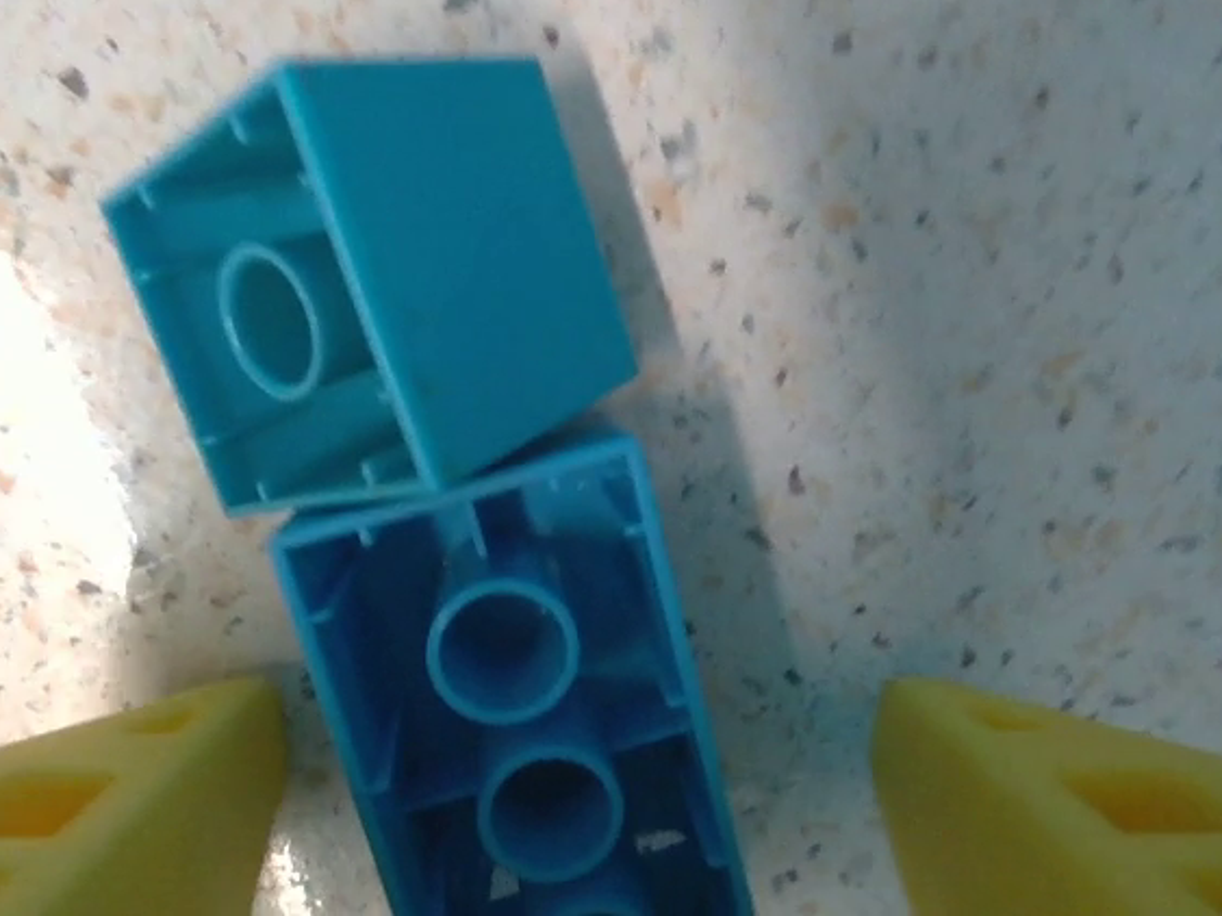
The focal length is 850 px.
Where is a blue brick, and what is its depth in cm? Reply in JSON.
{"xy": [489, 624], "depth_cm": 8.4}
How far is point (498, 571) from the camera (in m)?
0.075
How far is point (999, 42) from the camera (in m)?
0.092
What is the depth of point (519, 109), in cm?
7.6
